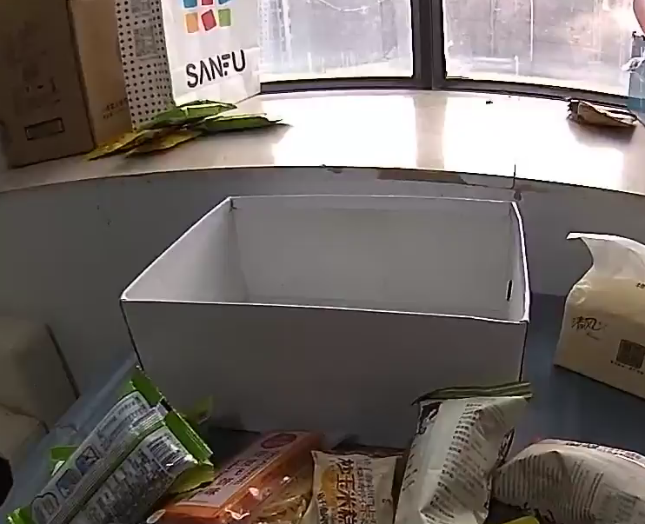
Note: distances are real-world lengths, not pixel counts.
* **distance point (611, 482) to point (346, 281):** 0.351 m
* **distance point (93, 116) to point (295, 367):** 0.686 m
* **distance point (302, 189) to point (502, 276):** 0.240 m
